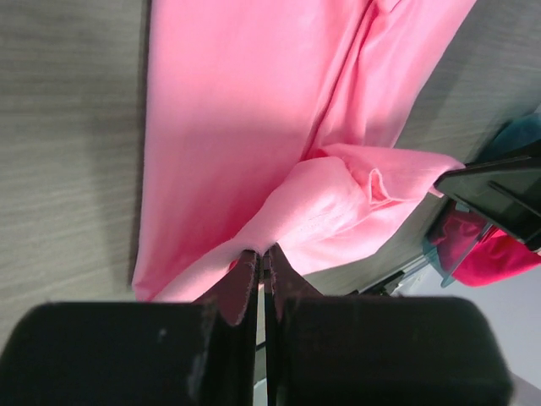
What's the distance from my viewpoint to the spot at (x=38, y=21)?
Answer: Somewhere near 113 mm.
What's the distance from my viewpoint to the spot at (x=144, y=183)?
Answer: Somewhere near 174 mm.
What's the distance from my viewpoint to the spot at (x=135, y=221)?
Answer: Somewhere near 189 mm.
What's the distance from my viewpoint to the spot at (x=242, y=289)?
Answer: Somewhere near 89 mm.
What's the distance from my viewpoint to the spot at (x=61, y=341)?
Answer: Somewhere near 31 mm.
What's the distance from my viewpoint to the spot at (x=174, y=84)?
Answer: Somewhere near 151 mm.
